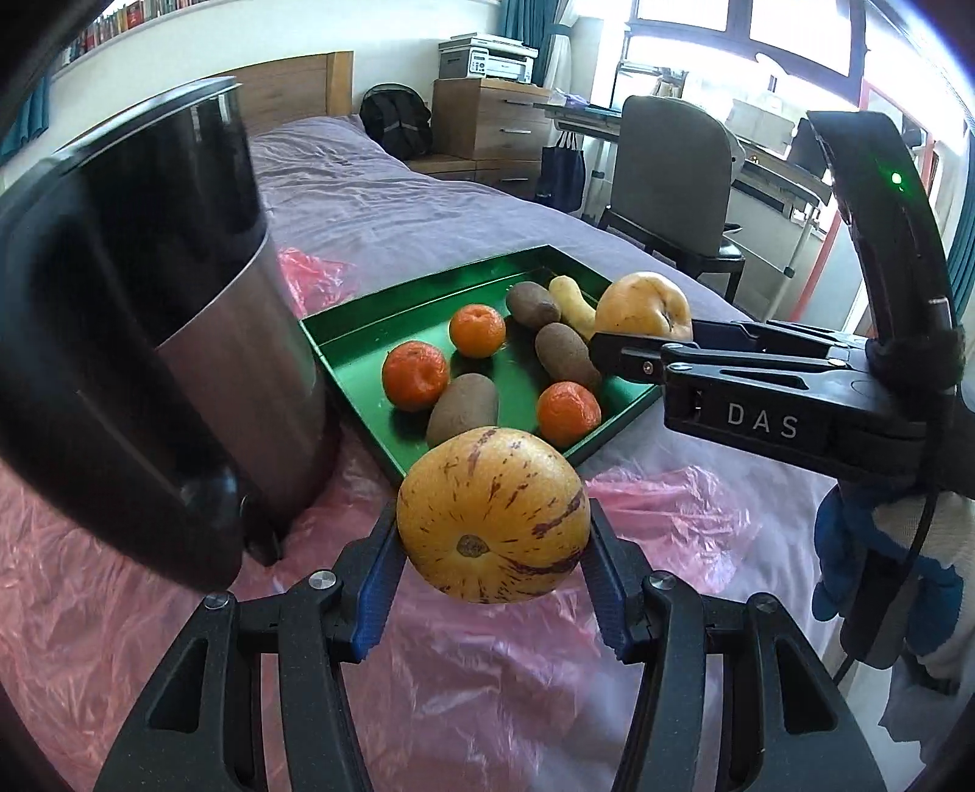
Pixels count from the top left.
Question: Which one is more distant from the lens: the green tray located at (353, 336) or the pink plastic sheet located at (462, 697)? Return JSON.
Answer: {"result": "green tray"}

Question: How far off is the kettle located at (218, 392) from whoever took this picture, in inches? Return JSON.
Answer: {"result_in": 5.0}

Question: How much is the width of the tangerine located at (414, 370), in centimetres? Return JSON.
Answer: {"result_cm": 4.5}

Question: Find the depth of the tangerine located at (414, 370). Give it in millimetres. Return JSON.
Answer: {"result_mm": 242}

